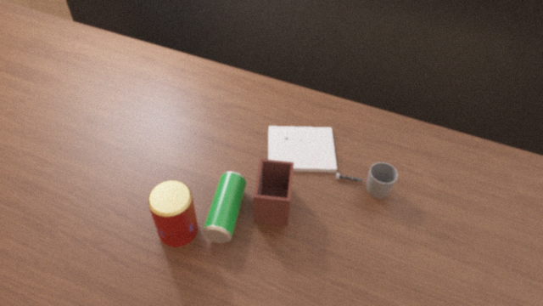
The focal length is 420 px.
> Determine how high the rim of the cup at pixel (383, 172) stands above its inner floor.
54 mm
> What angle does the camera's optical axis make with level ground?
48°
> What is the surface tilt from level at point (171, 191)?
0°
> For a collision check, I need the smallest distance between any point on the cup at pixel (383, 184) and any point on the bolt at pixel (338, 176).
11 mm
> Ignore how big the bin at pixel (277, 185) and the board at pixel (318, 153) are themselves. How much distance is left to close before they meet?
41 mm
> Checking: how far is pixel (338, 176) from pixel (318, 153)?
75 mm
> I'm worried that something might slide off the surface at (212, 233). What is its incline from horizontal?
88°
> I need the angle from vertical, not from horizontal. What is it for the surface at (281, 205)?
0°
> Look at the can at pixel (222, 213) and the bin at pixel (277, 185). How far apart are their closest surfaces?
25 mm
